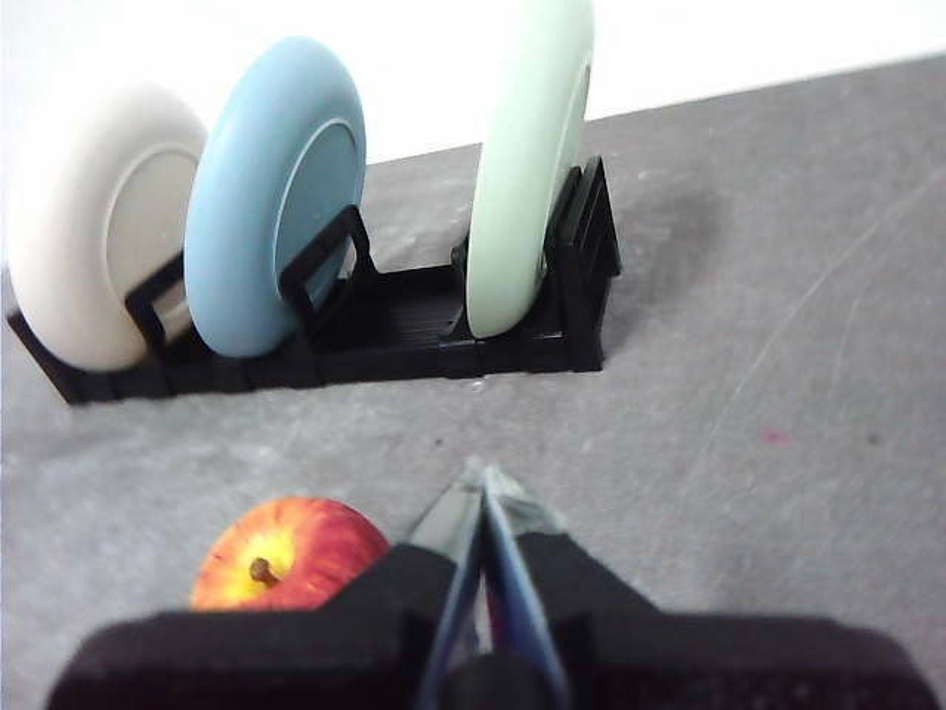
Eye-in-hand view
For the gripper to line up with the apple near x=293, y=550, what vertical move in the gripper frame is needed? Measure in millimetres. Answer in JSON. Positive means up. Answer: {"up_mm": -74}
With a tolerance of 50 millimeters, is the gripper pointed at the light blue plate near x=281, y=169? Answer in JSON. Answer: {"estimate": false}
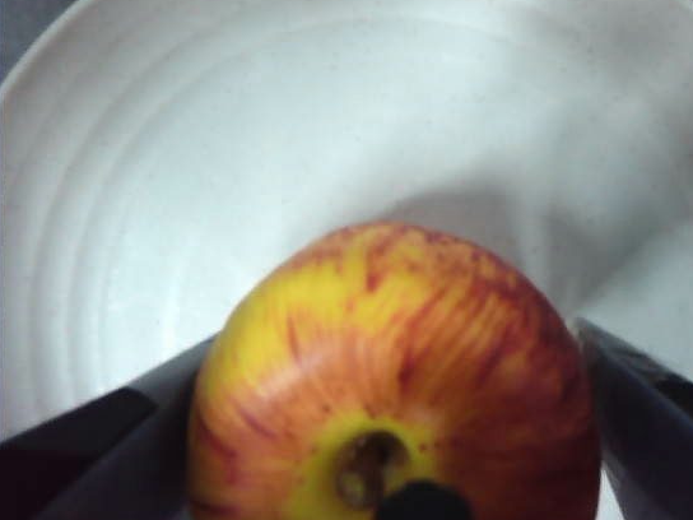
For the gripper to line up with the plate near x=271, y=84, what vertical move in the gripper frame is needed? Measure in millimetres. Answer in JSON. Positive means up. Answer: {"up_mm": 53}
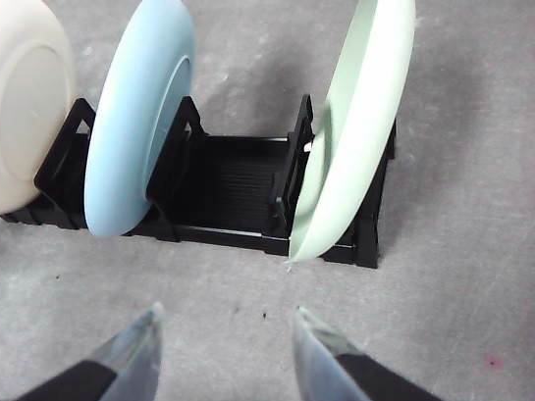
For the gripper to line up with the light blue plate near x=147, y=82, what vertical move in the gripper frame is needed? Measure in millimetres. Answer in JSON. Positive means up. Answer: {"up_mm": 60}
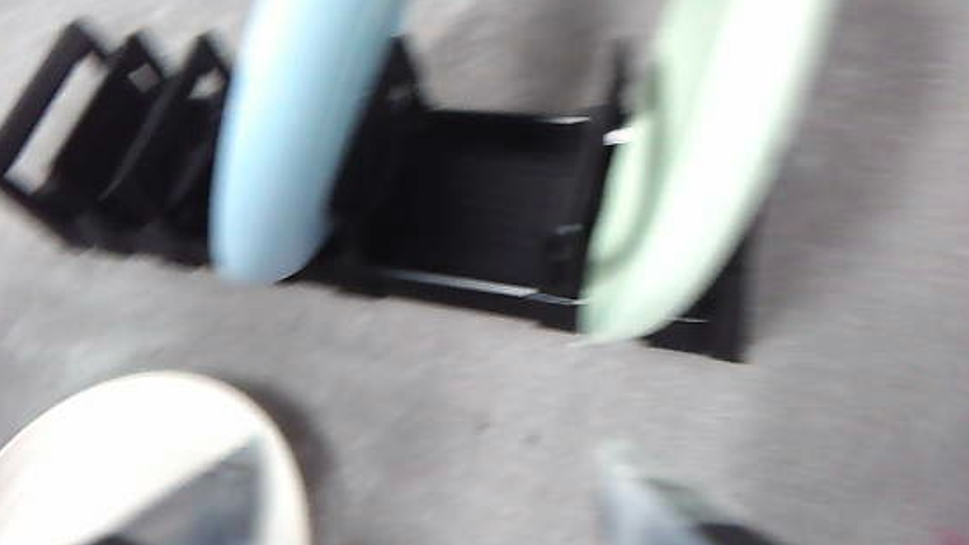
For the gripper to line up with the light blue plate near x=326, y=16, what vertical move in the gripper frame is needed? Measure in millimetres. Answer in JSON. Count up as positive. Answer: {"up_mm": 66}
